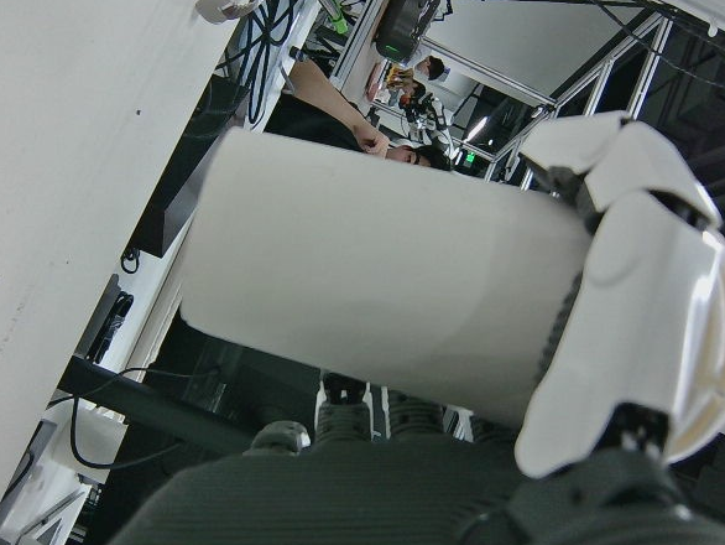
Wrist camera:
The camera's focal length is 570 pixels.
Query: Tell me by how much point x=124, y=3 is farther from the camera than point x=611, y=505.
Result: 0.247 m
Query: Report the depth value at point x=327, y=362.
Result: 0.133 m
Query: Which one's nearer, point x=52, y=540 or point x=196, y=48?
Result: point x=196, y=48
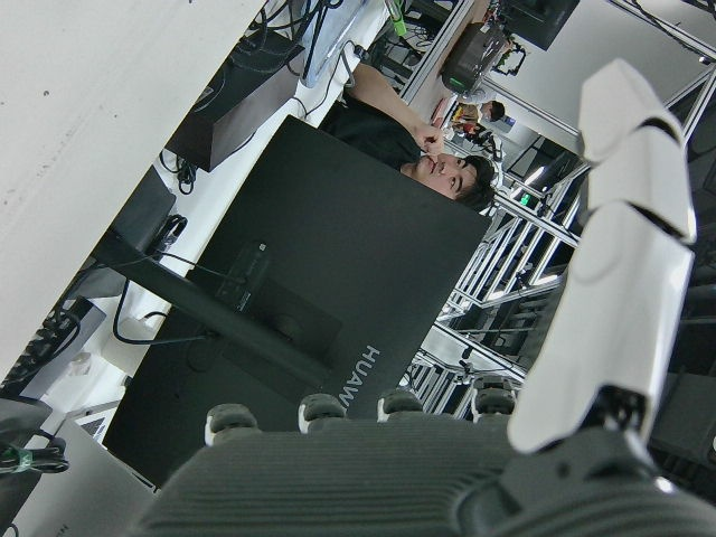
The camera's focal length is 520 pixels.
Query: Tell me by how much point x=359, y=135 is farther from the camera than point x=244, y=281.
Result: 0.907 m
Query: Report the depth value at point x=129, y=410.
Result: 0.721 m
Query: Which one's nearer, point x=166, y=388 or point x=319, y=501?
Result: point x=319, y=501
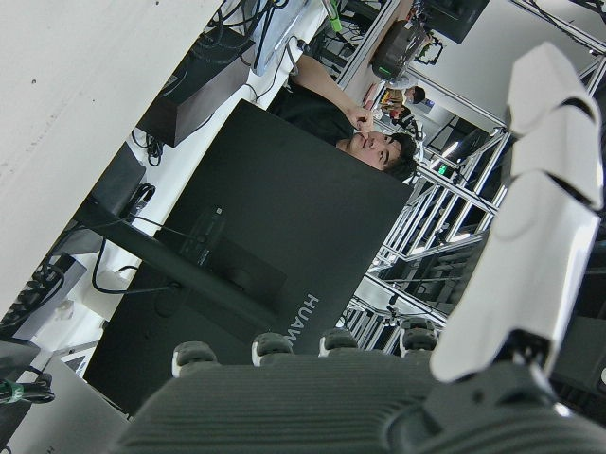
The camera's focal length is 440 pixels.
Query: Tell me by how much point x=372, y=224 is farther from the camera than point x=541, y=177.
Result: 0.574 m
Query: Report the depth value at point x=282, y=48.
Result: 1.085 m
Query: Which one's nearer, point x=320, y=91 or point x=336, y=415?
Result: point x=336, y=415
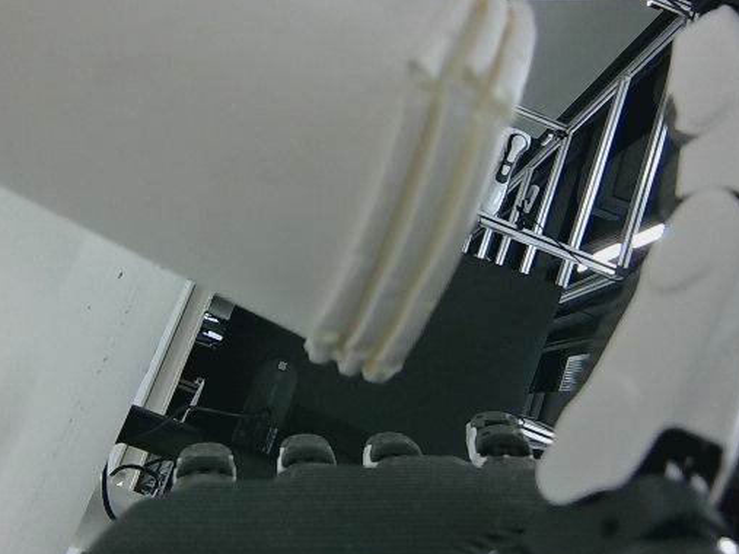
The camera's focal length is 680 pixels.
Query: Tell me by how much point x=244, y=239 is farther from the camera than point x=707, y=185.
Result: 0.023 m
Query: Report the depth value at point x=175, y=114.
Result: 0.104 m
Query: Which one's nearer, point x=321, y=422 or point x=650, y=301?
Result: point x=650, y=301
